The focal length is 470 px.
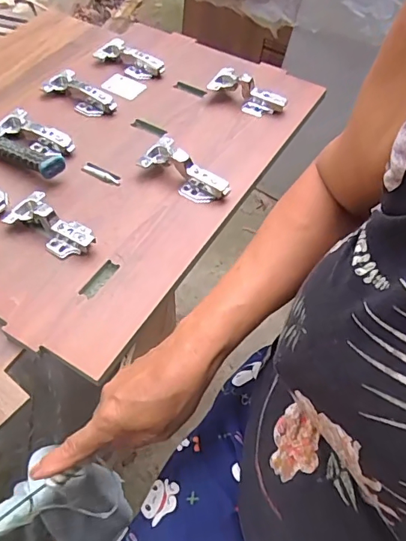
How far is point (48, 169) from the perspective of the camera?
22.21 inches

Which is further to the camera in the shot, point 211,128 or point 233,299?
point 211,128

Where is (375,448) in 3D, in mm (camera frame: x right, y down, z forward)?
(85, 89, 237)

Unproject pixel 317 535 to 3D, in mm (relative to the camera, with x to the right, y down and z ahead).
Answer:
(71, 164, 294)

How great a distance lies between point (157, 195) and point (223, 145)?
12.4 centimetres

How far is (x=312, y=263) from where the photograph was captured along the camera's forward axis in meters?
0.39

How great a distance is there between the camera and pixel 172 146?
60.8cm

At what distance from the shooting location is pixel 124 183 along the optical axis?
59.9 centimetres

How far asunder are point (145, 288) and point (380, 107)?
0.32 meters

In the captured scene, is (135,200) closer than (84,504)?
No

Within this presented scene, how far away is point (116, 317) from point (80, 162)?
9.22 inches

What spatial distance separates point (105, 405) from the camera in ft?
1.20

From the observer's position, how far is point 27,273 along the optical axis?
0.52m

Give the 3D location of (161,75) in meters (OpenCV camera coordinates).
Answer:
(-0.065, -0.300, 0.725)

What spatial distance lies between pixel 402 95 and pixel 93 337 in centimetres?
35.2

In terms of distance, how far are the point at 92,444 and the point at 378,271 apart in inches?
9.81

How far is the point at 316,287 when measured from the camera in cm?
28.8

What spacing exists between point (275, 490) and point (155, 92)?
58.3 centimetres

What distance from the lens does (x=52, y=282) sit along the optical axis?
51.1 centimetres

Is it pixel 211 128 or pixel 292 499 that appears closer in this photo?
pixel 292 499

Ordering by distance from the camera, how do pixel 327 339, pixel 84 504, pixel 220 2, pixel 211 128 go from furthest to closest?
1. pixel 220 2
2. pixel 211 128
3. pixel 84 504
4. pixel 327 339

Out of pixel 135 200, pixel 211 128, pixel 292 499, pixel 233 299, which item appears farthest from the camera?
pixel 211 128

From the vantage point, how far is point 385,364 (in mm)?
232
